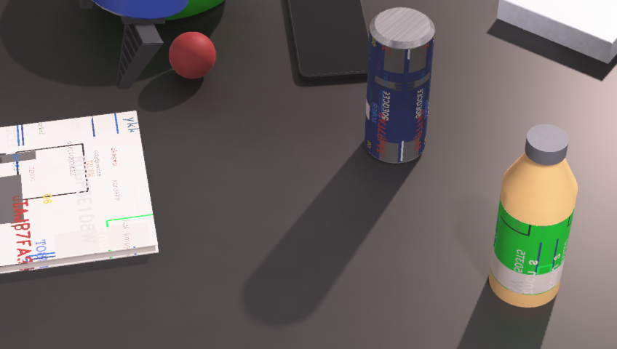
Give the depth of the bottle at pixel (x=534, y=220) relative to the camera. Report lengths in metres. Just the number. 1.03
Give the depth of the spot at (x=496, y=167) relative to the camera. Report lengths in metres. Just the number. 1.21
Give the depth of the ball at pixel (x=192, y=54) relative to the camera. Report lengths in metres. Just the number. 1.26
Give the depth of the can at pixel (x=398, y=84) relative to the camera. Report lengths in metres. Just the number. 1.15
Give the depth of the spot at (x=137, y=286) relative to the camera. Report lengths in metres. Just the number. 1.11
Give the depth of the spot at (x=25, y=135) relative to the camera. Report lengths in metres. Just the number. 1.22
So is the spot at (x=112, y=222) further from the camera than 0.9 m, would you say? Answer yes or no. Yes.
